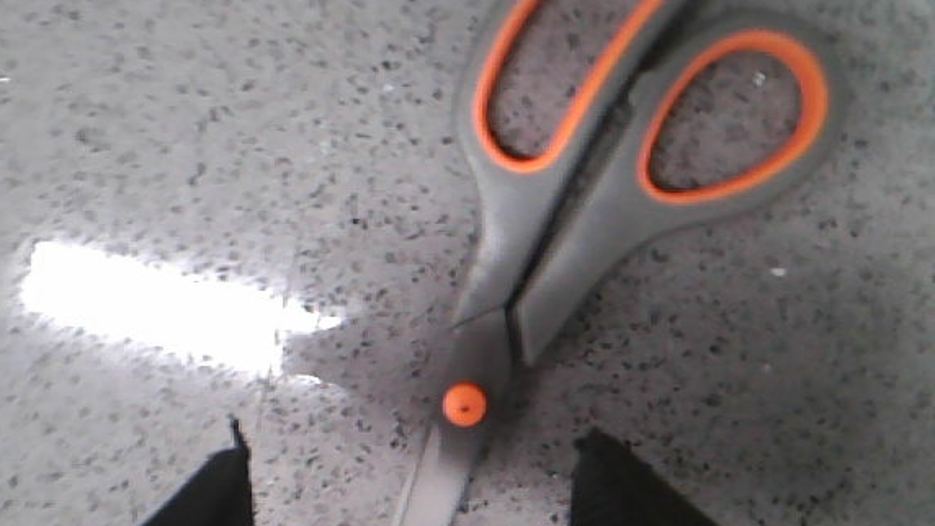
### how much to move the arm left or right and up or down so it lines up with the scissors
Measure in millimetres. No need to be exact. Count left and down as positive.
[-26, -7]

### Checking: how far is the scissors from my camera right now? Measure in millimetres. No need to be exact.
185

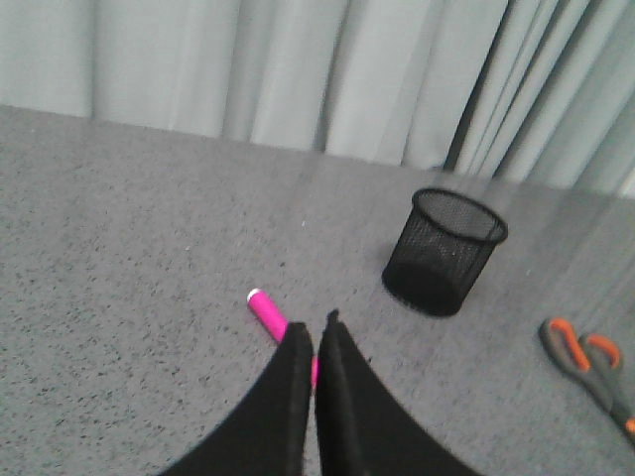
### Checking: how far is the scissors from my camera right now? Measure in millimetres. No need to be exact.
464

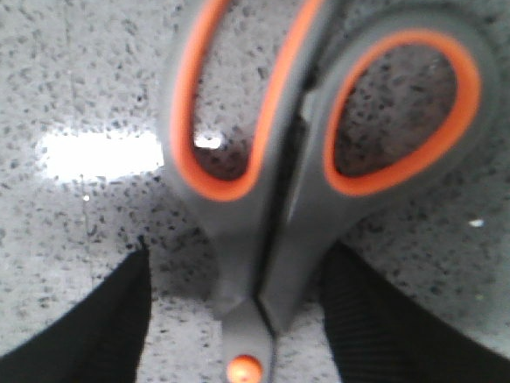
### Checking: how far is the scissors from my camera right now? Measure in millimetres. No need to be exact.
121

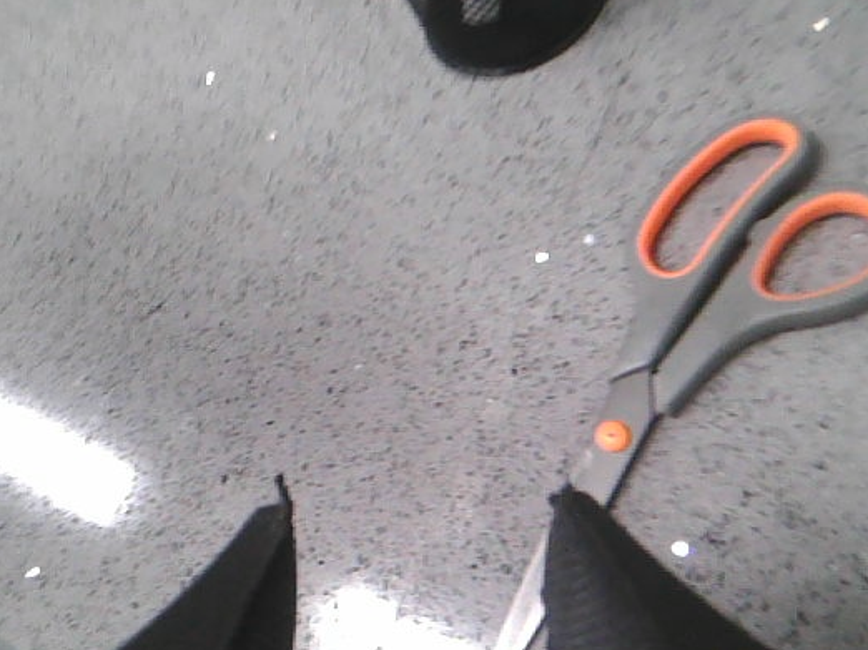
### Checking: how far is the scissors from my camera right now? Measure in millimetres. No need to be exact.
258

